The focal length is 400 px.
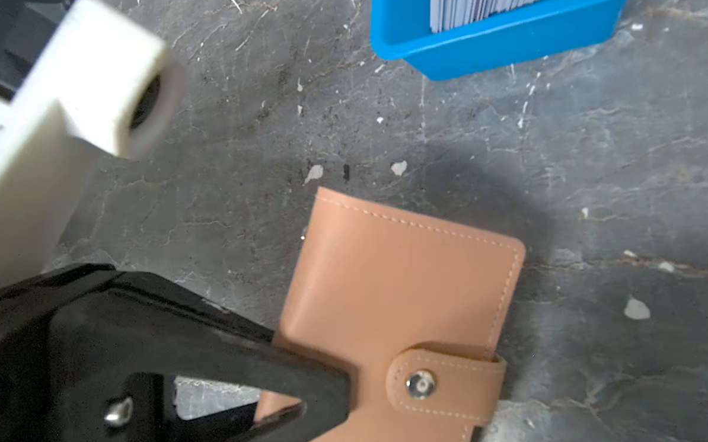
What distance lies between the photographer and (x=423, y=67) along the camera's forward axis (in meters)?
0.172

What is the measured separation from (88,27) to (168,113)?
0.031 meters

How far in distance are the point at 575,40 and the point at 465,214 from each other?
0.076m

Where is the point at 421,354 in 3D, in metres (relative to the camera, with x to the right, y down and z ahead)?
(0.022, 0.041, 0.125)

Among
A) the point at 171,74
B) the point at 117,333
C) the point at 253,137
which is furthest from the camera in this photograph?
the point at 253,137

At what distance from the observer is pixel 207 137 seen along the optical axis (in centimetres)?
28.1

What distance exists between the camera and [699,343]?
0.118 meters

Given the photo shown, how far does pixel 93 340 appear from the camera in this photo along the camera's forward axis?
9.9 cm

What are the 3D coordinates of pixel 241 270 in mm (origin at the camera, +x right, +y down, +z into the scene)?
(-65, 28, 244)

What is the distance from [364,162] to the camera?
0.677 feet

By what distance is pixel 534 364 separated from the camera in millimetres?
146

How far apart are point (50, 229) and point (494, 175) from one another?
153 millimetres

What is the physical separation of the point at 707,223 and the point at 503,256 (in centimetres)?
7.2

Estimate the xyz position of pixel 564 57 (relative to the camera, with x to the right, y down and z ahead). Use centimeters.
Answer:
(8.7, -6.3, 15.8)

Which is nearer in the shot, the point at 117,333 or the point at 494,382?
the point at 117,333

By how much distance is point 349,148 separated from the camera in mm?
213

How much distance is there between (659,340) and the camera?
12.4 centimetres

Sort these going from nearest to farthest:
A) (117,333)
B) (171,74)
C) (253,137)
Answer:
(117,333) → (171,74) → (253,137)

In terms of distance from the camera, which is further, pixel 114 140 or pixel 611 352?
pixel 611 352

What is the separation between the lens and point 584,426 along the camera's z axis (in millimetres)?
133

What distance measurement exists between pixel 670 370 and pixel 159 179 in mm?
313

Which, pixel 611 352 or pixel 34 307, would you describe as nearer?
pixel 34 307
